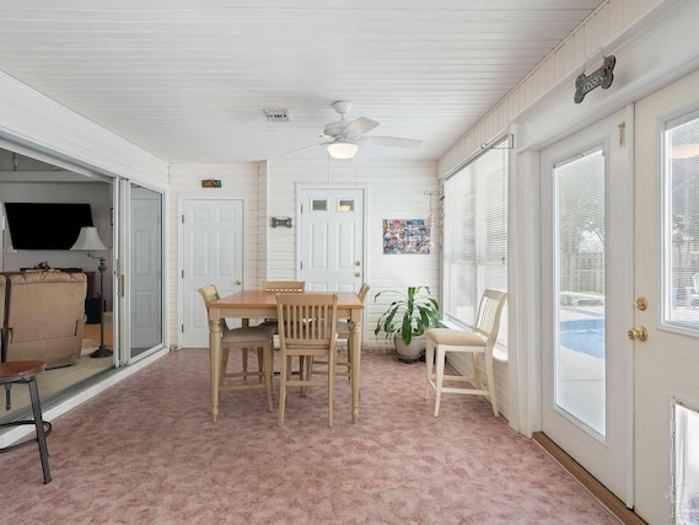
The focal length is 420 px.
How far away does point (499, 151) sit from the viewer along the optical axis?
139 inches

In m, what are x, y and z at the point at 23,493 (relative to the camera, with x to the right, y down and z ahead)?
(-1.73, 1.23, 2.18)

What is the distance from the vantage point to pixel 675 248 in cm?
174

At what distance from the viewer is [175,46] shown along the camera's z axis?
245 cm

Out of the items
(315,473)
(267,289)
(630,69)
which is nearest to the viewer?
(630,69)

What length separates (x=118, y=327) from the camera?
14.2 ft

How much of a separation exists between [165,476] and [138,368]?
2.53 m

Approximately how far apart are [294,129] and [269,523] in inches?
129

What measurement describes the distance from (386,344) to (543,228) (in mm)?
3092

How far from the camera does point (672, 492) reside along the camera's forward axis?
1.75 metres

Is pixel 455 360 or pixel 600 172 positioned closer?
pixel 600 172

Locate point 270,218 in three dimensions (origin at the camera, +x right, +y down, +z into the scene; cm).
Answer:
(-102, -57, 535)

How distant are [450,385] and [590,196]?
7.97 feet

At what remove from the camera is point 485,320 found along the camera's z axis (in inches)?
138

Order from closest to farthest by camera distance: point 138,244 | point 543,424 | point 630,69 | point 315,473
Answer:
point 630,69, point 315,473, point 543,424, point 138,244

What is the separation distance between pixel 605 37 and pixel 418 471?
2495mm

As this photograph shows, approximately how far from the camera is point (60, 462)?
2.50 metres

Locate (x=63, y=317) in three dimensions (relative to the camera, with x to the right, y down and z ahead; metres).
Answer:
(-3.00, 0.58, 4.30)

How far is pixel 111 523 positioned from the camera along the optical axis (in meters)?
1.94

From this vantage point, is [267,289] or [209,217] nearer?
[267,289]

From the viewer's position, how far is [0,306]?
3.73 metres

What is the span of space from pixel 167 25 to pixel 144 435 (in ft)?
8.58
